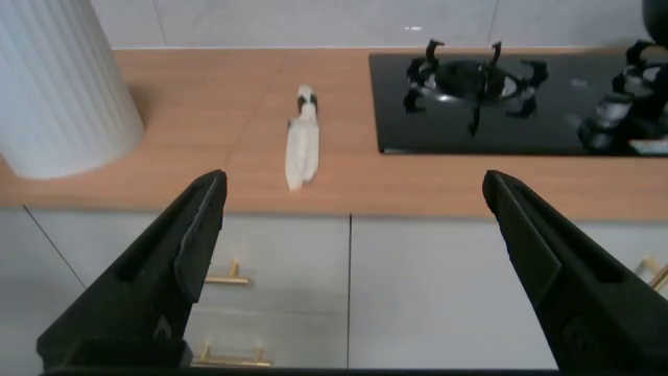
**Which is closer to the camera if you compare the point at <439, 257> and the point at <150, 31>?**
The point at <439, 257>

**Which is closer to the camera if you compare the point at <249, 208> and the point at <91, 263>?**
The point at <249, 208>

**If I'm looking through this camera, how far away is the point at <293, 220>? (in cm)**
~42.0 centimeters

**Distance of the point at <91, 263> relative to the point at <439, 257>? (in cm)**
~51.8 centimeters

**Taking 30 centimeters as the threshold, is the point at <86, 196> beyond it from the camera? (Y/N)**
Y

